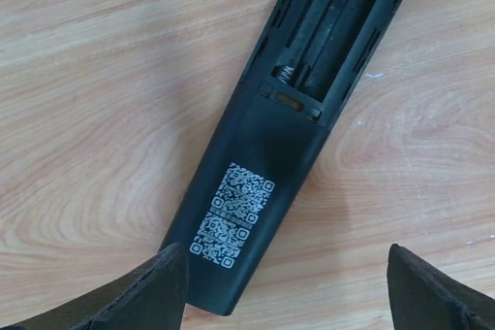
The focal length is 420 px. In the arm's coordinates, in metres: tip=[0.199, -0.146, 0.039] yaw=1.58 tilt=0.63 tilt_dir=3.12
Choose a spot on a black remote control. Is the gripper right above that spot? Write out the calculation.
Black remote control: at (339, 0)
Spot straight below the gripper: (285, 223)
Error right in the image ≈ 0.018 m
Error up in the image ≈ 0.087 m
Image right, in the arm's axes = (cos(yaw), sin(yaw)) = (cos(1.58), sin(1.58)) = (-0.009, 1.000)
Image up, in the arm's axes = (-sin(yaw), cos(yaw)) = (-1.000, -0.009)
Move = error right · image right + error up · image up = 0.018 · (-0.009, 1.000) + 0.087 · (-1.000, -0.009) = (-0.087, 0.017) m
New position = tip + move = (0.199, -0.146) + (-0.087, 0.017) = (0.112, -0.129) m
Distance to move = √((-0.087)² + 0.017²) = 0.089 m
Lined up (within 0.02 m)? 0.089 ≥ 0.02, so no
